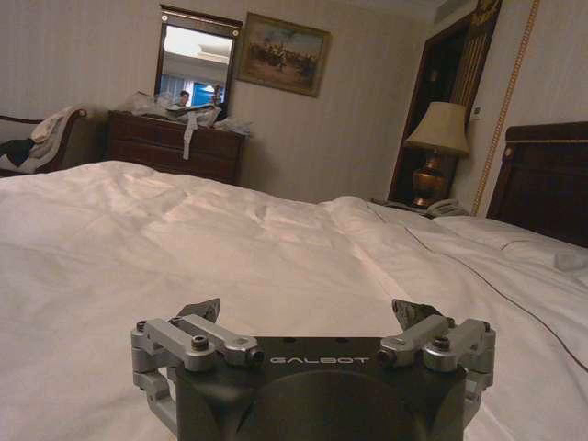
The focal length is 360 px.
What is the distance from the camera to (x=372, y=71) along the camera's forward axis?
3.587 meters

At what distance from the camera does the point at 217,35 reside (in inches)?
132.45

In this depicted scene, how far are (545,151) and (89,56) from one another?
12.195 feet

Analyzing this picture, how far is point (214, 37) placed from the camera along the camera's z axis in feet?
11.041

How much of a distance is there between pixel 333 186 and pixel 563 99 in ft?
7.378

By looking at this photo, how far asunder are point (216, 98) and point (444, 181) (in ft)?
7.358

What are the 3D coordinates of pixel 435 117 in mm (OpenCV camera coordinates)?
(968, -703, 2380)

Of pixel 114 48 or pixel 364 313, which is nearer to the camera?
pixel 364 313

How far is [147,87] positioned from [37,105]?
105.6 cm

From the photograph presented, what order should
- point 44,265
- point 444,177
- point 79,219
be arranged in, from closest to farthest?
point 44,265
point 79,219
point 444,177

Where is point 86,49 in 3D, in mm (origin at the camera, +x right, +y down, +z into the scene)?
(-1893, -1623, 3330)

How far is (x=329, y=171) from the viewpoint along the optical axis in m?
3.769

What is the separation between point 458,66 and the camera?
2924 millimetres

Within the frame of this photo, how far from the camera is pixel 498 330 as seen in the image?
0.519 m

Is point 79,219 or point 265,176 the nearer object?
point 79,219

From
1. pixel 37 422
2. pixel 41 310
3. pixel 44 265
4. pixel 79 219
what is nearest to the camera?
pixel 37 422

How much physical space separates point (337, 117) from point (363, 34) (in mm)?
823

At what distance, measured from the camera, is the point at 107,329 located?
1.424ft

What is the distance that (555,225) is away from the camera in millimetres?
1624

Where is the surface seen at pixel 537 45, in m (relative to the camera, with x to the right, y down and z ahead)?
(1.388, -0.994, 1.996)

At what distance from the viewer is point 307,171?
3.751 meters

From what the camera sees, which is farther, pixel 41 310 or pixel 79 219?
pixel 79 219

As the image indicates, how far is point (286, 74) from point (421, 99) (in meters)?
1.355
